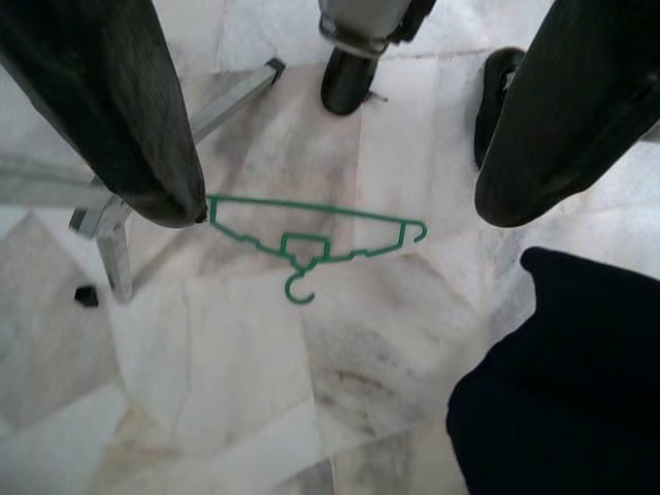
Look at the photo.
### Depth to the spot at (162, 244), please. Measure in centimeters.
Approximately 62.4 centimeters.

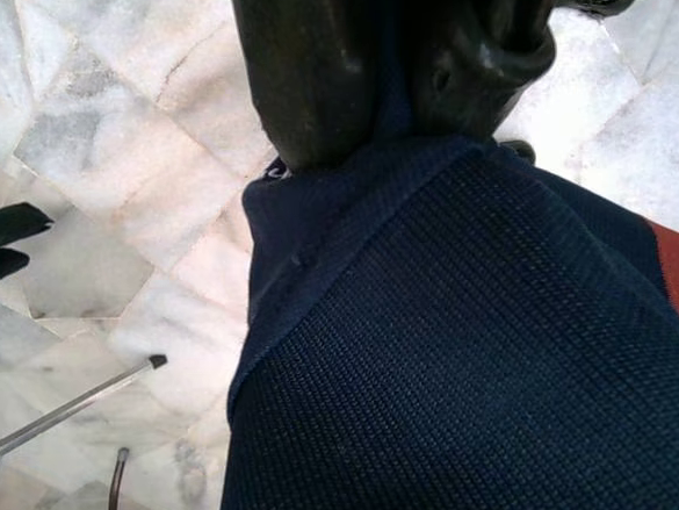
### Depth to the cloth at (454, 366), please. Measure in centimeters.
Approximately 6.1 centimeters.

